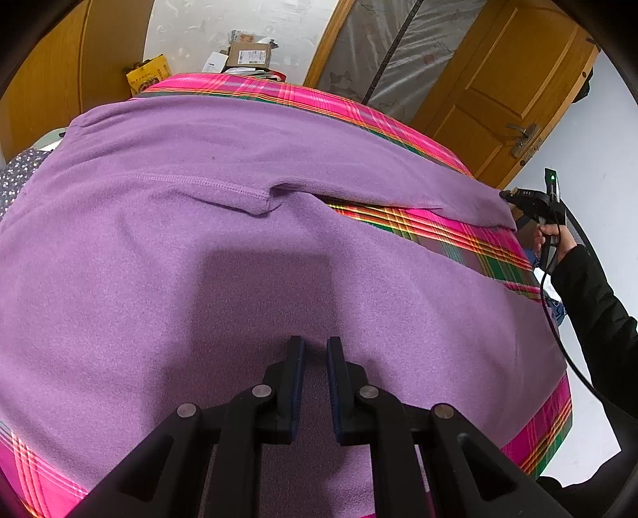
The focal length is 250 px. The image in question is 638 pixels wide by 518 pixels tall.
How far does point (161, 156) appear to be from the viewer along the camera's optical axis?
0.541 feet

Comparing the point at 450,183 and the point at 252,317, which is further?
the point at 450,183

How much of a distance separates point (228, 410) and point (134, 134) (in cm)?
26.8

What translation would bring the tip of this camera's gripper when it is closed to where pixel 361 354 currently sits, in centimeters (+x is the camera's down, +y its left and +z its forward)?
(1.0, -2.7, 0.8)

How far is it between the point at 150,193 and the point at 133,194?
1.5 centimetres

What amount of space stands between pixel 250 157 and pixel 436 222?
8.65 inches

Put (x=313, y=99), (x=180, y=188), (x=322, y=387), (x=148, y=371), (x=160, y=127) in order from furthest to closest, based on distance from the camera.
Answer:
(x=313, y=99)
(x=160, y=127)
(x=180, y=188)
(x=322, y=387)
(x=148, y=371)

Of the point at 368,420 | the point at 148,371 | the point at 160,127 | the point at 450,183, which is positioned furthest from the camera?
the point at 450,183

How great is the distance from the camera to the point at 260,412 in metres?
0.070

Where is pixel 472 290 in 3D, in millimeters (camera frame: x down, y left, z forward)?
(11, -153, 205)

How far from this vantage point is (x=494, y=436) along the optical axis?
13.1 cm

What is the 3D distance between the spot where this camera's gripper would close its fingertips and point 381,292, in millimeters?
61

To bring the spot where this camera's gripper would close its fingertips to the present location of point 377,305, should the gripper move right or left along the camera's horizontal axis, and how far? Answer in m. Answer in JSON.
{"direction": "right", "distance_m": 0.041}

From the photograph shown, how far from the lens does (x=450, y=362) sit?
15.6cm

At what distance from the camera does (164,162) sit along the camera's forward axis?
0.533 ft

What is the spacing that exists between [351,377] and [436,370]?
0.096 metres

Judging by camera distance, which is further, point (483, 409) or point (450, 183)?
point (450, 183)

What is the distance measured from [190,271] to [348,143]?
26.2 centimetres

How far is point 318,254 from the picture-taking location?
6.53 inches

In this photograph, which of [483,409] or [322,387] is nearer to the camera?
[322,387]

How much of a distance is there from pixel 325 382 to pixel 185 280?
0.096 metres

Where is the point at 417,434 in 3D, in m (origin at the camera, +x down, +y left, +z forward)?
(0.051, -0.033, 0.063)

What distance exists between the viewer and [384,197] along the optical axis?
219mm

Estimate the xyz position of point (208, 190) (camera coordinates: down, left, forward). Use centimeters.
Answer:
(-5.9, 7.2, 14.3)

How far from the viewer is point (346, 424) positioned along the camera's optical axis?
0.067 m

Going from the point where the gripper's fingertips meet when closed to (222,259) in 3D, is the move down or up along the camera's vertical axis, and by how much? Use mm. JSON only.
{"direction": "up", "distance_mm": 47}

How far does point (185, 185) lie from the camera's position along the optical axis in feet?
0.463
